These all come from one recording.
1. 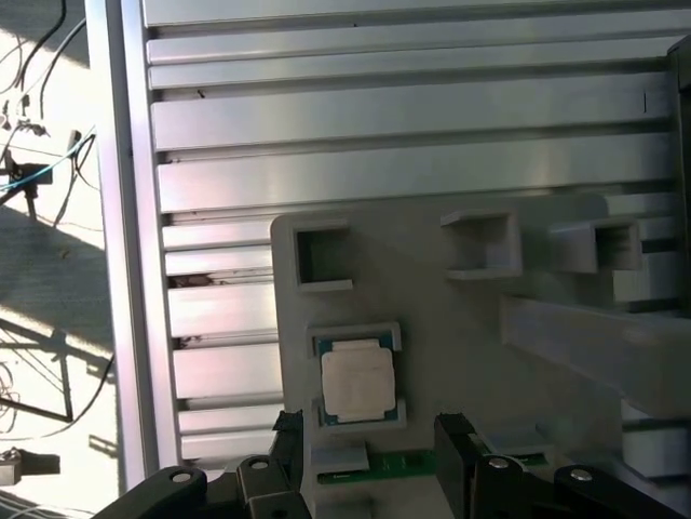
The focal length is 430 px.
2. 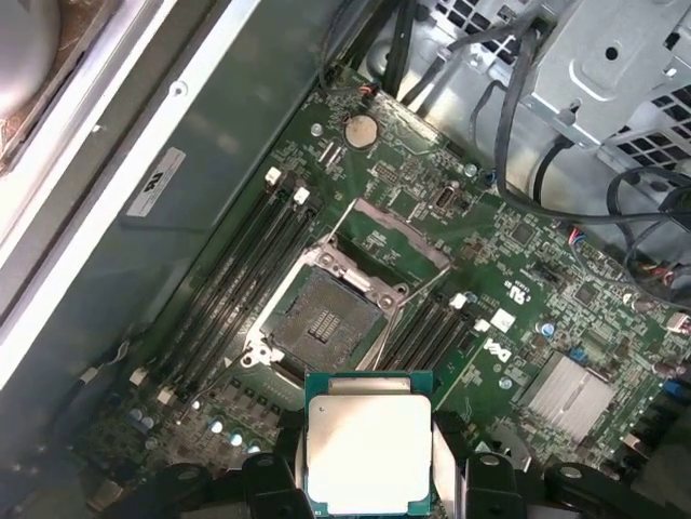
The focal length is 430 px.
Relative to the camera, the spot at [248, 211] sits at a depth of 10.6 inches.
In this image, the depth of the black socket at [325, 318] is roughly 10.9 inches.
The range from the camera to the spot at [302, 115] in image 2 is 10.6 inches.
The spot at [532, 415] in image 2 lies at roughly 11.2 inches from the camera.
